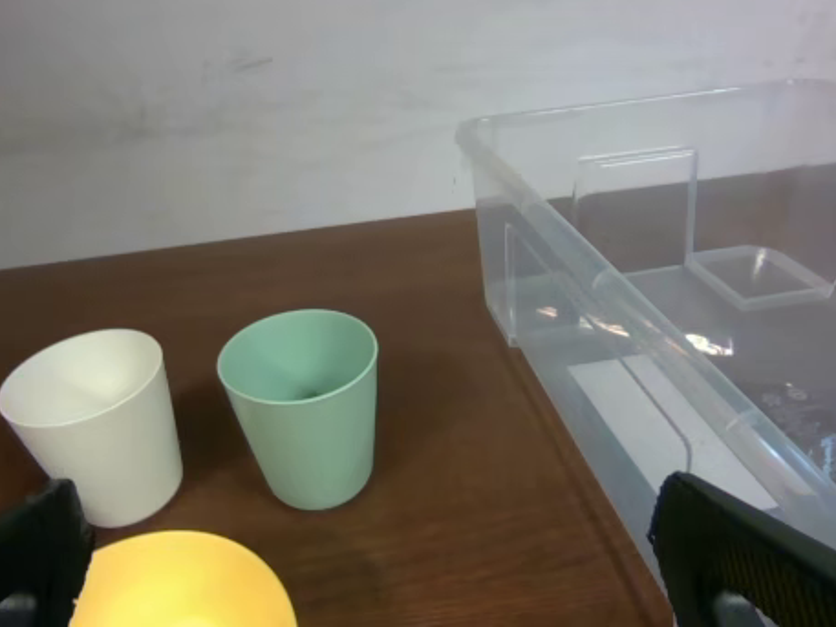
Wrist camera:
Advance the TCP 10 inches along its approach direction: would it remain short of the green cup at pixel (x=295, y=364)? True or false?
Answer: false
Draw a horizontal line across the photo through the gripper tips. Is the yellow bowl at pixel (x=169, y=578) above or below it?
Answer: The yellow bowl at pixel (x=169, y=578) appears below the gripper tips in the photo.
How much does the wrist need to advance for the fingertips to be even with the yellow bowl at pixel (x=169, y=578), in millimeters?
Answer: The approach depth from the fingertips to the yellow bowl at pixel (x=169, y=578) is about 102 millimeters.
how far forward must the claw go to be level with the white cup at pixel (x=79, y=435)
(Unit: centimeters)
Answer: Counting only the direction the gripper points, the white cup at pixel (x=79, y=435) is ahead of the jaw tips by 13.9 centimeters.
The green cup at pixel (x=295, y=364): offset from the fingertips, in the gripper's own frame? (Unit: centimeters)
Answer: Using the gripper's own axes, the move from the fingertips to the green cup at pixel (x=295, y=364) is 4.5 centimeters to the left, 10.7 centimeters down and 21.2 centimeters forward.
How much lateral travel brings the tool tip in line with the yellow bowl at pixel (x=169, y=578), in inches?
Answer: I need to move sideways to line up with the yellow bowl at pixel (x=169, y=578), and the move is 3.5 inches to the left.
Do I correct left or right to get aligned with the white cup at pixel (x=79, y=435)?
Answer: Aligning the TCP with the white cup at pixel (x=79, y=435) requires a shift to the left.
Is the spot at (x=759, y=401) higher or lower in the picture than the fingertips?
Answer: In the picture, the spot at (x=759, y=401) appears higher than the fingertips.
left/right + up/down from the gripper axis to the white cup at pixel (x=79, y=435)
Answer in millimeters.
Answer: The sideways and vertical offset from the gripper's axis to the white cup at pixel (x=79, y=435) is 133 millimeters to the left and 99 millimeters down.
